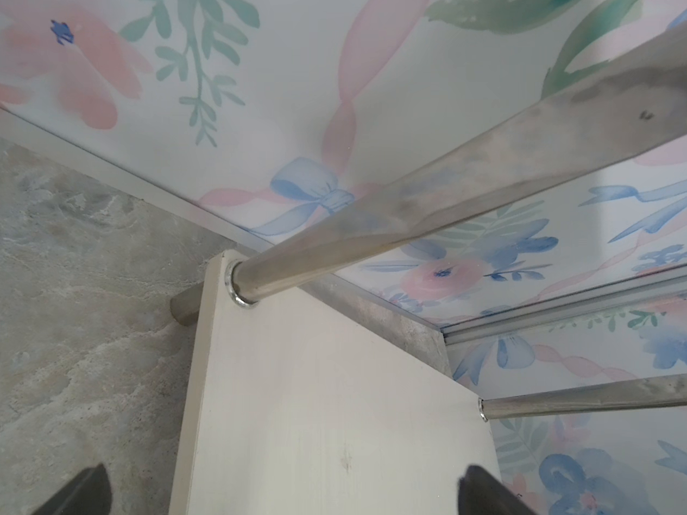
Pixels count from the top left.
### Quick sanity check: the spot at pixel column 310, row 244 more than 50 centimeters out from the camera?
nope

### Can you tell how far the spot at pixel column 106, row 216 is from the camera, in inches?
I'd say 9.1 inches.

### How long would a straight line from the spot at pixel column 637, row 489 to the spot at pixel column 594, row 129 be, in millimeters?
I'd say 665 millimeters.

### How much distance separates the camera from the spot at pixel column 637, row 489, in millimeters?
The camera is 592 millimeters from the spot at pixel column 637, row 489.

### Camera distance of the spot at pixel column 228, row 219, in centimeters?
Its depth is about 35.0 centimeters.

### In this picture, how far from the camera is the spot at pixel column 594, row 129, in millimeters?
Looks like 143 millimeters.

